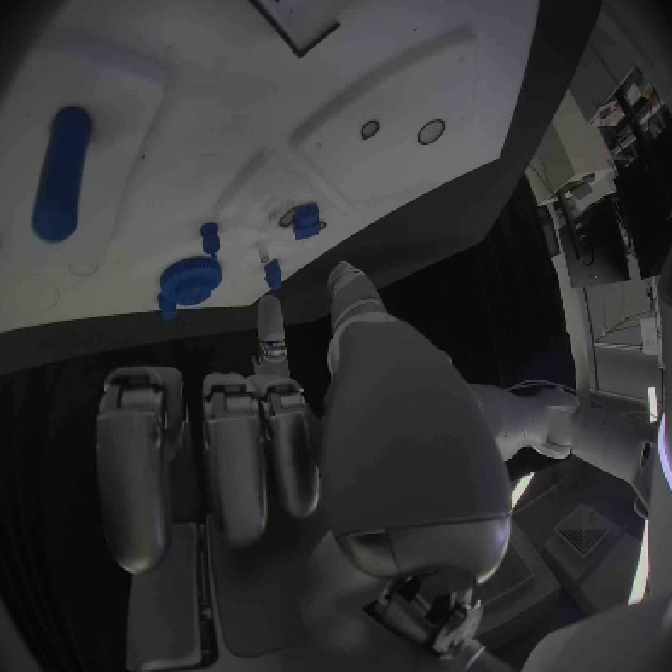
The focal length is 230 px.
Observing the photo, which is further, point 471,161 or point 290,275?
point 290,275

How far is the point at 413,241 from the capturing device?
387mm

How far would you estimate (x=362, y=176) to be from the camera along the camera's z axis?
0.539ft

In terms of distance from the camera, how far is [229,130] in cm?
9.4

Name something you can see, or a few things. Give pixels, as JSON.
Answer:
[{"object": "long blue peg", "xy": [60, 174]}]

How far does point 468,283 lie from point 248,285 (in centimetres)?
117.1

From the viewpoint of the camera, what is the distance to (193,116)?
7.7 cm

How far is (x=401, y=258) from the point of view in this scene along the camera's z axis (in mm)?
471

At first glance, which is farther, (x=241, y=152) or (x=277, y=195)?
(x=277, y=195)

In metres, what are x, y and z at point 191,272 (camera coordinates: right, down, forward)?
(-0.127, -0.047, 0.176)

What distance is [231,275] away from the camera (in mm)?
246

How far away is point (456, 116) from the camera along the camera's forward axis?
4.81 inches

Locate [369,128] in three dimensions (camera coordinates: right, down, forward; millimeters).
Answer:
(21, -102, 120)

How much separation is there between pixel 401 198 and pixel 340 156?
0.114m

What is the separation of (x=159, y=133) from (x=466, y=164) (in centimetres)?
25.2

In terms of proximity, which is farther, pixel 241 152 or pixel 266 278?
pixel 266 278

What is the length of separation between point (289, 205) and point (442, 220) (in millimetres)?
277

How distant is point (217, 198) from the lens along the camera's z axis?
0.134 m
